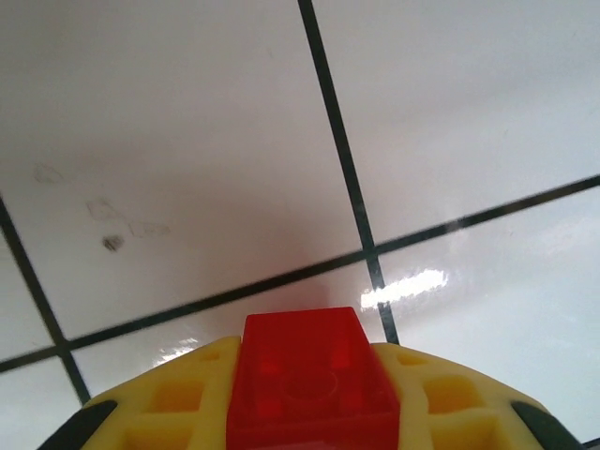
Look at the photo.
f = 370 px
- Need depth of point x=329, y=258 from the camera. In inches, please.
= 4.6
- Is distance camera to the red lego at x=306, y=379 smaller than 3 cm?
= no
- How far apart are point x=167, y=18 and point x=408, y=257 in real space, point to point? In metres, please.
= 0.100
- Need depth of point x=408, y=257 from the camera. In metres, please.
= 0.120
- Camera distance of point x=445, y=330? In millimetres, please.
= 126
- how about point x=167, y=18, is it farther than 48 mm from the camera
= yes
